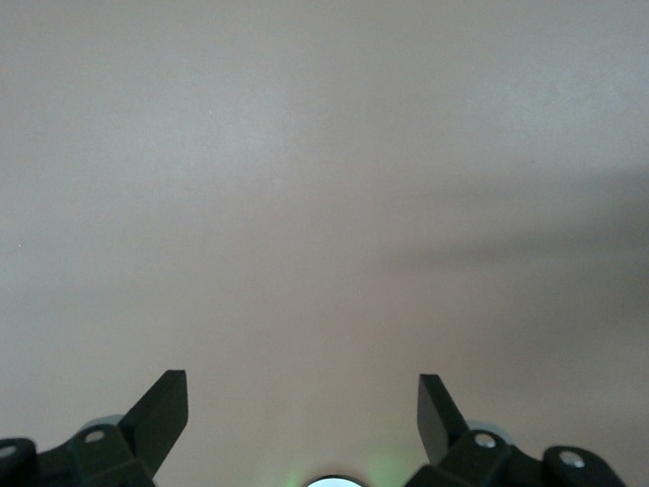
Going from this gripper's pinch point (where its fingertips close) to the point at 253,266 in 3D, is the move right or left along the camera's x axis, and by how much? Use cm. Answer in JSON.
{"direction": "left", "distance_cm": 10.6}

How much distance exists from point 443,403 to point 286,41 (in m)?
0.54

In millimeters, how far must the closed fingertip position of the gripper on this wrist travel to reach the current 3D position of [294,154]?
454

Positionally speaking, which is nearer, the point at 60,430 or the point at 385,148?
the point at 385,148

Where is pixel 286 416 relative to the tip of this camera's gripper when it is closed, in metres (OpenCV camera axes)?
(-0.060, 0.226, 0.506)

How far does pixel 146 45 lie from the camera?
54.8 cm

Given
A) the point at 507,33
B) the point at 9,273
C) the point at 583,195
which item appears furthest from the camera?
the point at 9,273

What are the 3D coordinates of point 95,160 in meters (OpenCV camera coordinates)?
(-0.350, -0.131, 0.589)

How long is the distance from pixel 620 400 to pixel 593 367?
0.245 ft

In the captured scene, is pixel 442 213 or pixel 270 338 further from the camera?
pixel 270 338

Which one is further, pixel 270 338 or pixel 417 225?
pixel 270 338

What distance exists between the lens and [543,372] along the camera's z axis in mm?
626

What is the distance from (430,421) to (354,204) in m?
0.47

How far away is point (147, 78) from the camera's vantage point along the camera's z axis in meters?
0.56

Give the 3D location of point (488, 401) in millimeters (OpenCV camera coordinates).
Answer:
(264, 252, 643)

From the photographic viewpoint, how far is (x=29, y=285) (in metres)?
0.64

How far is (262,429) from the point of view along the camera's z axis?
26.69 inches

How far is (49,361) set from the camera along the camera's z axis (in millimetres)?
670

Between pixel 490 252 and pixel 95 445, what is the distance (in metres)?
0.57

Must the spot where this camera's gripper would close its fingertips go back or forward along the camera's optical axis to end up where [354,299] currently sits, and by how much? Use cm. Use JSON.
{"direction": "forward", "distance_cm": 45.2}

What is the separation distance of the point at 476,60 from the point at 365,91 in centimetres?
15.4

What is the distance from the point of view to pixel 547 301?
0.60 metres

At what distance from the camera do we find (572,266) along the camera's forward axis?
58.6 cm

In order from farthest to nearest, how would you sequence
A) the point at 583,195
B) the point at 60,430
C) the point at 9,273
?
1. the point at 60,430
2. the point at 9,273
3. the point at 583,195

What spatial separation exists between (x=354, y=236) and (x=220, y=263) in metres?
0.21

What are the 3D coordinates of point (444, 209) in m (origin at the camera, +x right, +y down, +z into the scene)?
(0.172, -0.056, 0.578)

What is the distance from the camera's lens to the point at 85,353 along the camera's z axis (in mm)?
663
